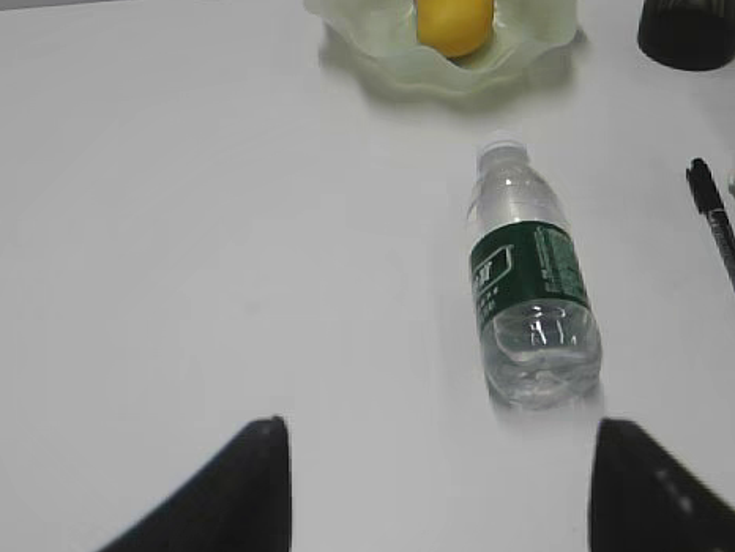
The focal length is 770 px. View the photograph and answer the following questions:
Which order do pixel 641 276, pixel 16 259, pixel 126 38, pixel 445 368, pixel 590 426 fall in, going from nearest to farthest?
1. pixel 590 426
2. pixel 445 368
3. pixel 641 276
4. pixel 16 259
5. pixel 126 38

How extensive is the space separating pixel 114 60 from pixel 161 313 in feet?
0.871

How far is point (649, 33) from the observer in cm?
59.0

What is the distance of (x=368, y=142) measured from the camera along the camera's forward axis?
54.5cm

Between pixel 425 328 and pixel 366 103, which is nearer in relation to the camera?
pixel 425 328

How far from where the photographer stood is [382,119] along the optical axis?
56.3cm

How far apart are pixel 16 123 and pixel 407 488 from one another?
39.7cm

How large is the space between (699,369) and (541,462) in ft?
0.347

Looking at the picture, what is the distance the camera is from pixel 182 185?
526 mm

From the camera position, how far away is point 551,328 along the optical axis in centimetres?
37.1

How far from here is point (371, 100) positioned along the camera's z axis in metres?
0.577

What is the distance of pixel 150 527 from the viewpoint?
8.8 cm

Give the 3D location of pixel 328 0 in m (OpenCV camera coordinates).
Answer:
(-0.029, -0.209, 0.591)

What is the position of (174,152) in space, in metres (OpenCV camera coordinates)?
(-0.133, -0.086, 0.550)

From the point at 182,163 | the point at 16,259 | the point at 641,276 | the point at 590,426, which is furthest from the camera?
the point at 182,163

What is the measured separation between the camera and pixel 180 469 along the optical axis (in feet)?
1.285

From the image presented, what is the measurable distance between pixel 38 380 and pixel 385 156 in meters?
0.255

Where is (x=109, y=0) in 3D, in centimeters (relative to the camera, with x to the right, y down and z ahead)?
(-21.9, -23.5, 68.3)

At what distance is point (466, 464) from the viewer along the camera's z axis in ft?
1.256

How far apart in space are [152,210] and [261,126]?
10.3 centimetres

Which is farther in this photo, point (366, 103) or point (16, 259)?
point (366, 103)

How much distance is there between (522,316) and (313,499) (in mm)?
134

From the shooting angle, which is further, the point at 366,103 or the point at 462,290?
the point at 366,103
